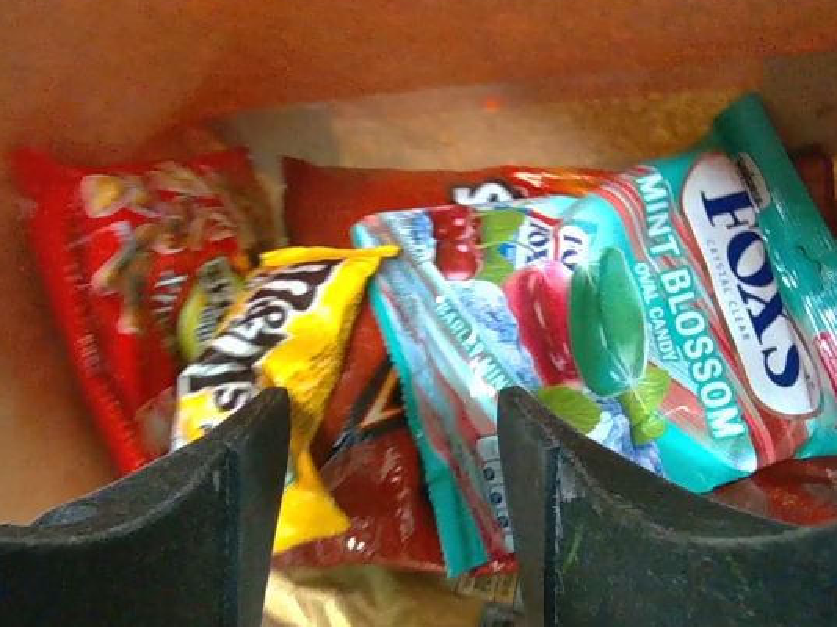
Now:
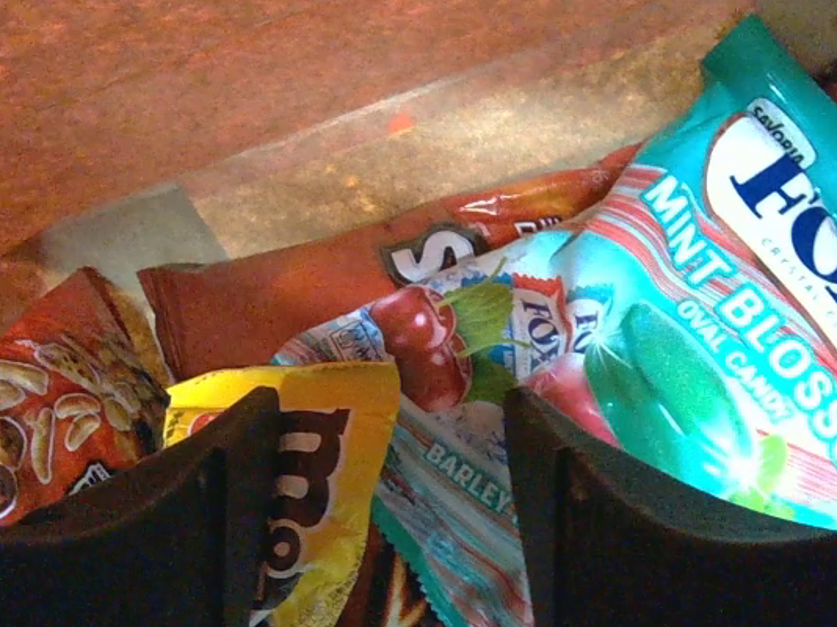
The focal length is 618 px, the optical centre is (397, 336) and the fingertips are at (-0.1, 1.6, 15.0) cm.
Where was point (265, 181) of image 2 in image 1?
[387, 120]
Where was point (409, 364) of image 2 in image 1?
[443, 246]
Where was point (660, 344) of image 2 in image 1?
[617, 284]
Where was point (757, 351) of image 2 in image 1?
[671, 312]
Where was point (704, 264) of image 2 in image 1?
[664, 242]
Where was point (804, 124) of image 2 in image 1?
[766, 176]
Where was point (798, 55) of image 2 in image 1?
[783, 131]
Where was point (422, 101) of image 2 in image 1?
[509, 92]
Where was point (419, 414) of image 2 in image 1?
[439, 279]
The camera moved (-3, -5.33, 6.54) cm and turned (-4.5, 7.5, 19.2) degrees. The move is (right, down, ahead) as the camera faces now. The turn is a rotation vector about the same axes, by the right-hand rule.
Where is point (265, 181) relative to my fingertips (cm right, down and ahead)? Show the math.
Match in image 1: (387, 120)
Lens distortion: small
Without the rotation = (387, 120) rotated by (4.5, -7.5, -19.2) degrees = (223, 90)
Shift in y = 90 - 181 = -91 px
Pixels from centre = 90 - 336 = -246 px
Depth = (focal length * move down - pixels from centre * move ahead) / shift = (618 * (-5.33) - (-246) * 6.54) / (-91) = (-3293.94 - (-1608.84)) / (-91) = -1685.1 / (-91) = 18.5 cm
Right of the camera = (x - centre x) * depth / focal length = (265 - 397) * 18.5 / 618 = -4.0 cm
Down from the camera = (y - centre y) * depth / focal length = (181 - 336) * 18.5 / 618 = -4.6 cm
Offset = (right, down, depth) - fingertips = (-4.0, -4.6, 18.5) - (-0.1, 1.6, 15.0) = (-3.9, -6.2, 3.5) cm
Is that point where the fingertips would close? no
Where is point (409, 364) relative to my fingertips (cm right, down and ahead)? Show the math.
Match in image 1: (443, 246)
Lens distortion: small
Without the rotation = (443, 246) rotated by (4.5, -7.5, -19.2) degrees = (323, 200)
Shift in y = 200 - 364 = -164 px
Pixels from centre = 200 - 336 = -136 px
Depth = (focal length * move down - pixels from centre * move ahead) / shift = (618 * (-5.33) - (-136) * 6.54) / (-164) = (-3293.94 - (-889.44)) / (-164) = -2404.5 / (-164) = 14.7 cm
Right of the camera = (x - centre x) * depth / focal length = (409 - 397) * 14.7 / 618 = 0.3 cm
Down from the camera = (y - centre y) * depth / focal length = (364 - 336) * 14.7 / 618 = 0.7 cm
Offset = (right, down, depth) - fingertips = (0.3, 0.7, 14.7) - (-0.1, 1.6, 15.0) = (0.4, -0.9, -0.3) cm
Is that point where the fingertips would close? yes
